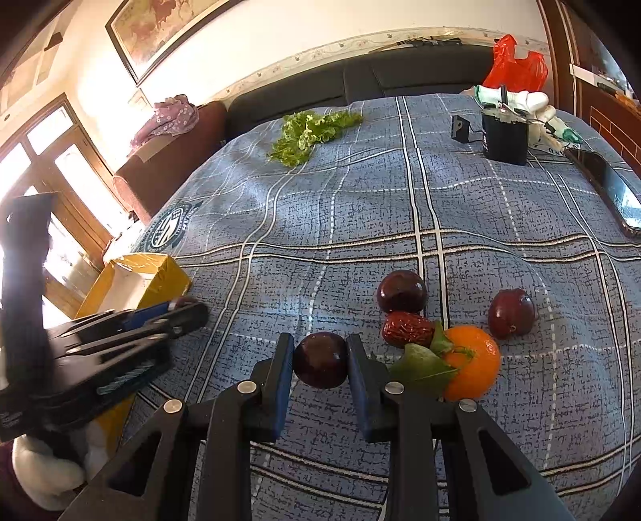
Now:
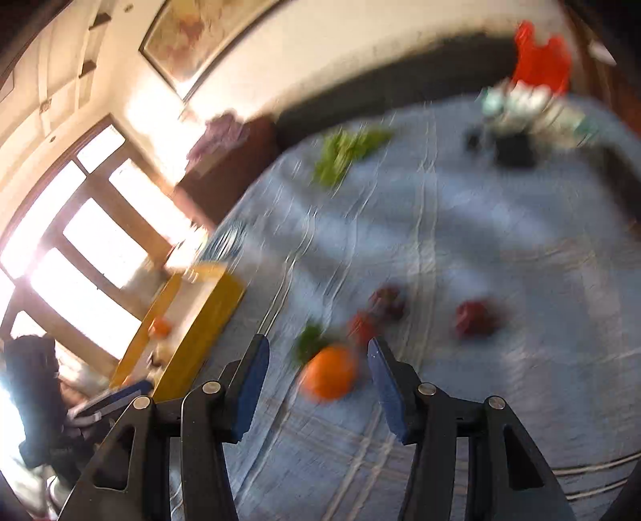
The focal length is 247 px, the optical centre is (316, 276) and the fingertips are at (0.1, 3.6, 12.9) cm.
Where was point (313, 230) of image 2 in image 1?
[276, 211]
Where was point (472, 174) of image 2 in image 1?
[465, 161]
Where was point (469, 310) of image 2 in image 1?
[508, 299]
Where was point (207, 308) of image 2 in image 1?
[144, 304]
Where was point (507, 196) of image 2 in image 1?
[507, 185]
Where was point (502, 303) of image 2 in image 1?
[535, 293]
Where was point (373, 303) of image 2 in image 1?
[388, 289]
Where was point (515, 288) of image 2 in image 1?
[542, 277]
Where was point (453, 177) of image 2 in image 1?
[443, 161]
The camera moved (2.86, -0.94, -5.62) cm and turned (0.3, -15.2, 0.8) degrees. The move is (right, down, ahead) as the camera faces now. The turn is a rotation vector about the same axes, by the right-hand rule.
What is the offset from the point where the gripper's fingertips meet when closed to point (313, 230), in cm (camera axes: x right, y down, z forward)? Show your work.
Same point in image 1: (276, 211)
Lens distortion: small
Without the rotation = (276, 211) rotated by (-0.3, 15.2, -0.8) degrees = (341, 213)
Shift in x = 341 - 313 = 28 px
Pixels from centre = 341 - 316 = 25 px
Depth = (focal length · move right - pixels from centre · move ahead) / shift = (247 · 2.86 - 25 · (-5.62)) / 28 = (706.42 - (-140.5)) / 28 = 846.92 / 28 = 30.2 cm
Right of the camera ≈ -0.5 cm
Down from the camera ≈ -5.7 cm
From the fingertips = (right, down, depth) - fingertips = (-0.5, -5.7, 30.2) - (0.1, 3.6, 12.9) = (-0.6, -9.3, 17.3) cm
Between the fingers? no
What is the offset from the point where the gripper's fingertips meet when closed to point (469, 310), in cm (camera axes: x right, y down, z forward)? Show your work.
Same point in image 1: (508, 299)
Lens distortion: too large to triangulate
Depth by eye ≈ 12.6 cm
Right of the camera ≈ 9.1 cm
Down from the camera ≈ 2.0 cm
From the fingertips = (right, down, depth) - fingertips = (9.1, 2.0, 12.6) - (0.1, 3.6, 12.9) = (9.0, -1.6, -0.3) cm
Between the fingers? no
